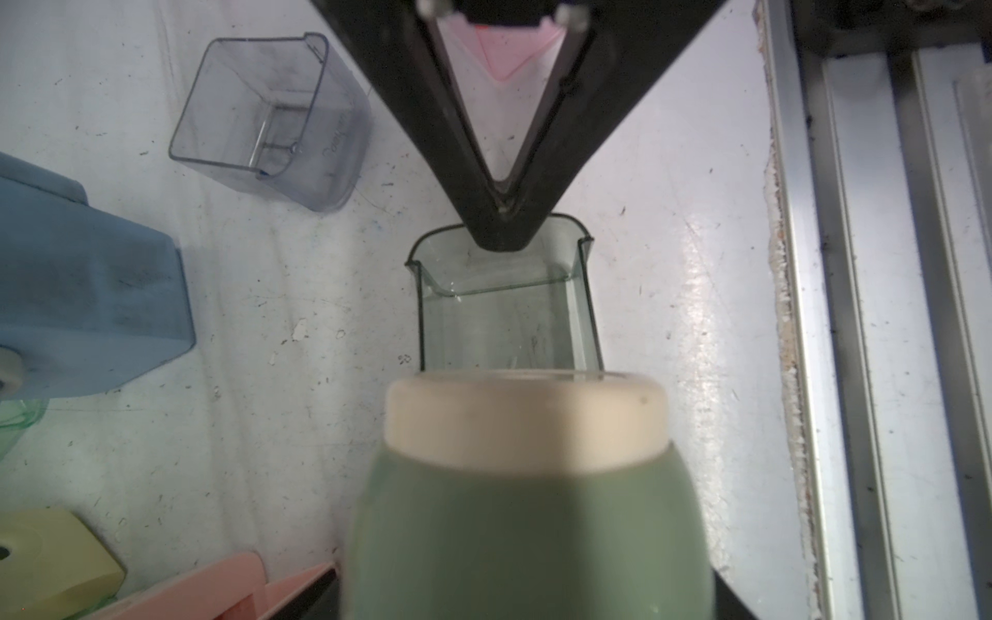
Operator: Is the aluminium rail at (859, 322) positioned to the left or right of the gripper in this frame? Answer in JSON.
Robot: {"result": "right"}
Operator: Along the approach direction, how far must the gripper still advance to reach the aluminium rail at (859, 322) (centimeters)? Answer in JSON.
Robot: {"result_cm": 3.9}
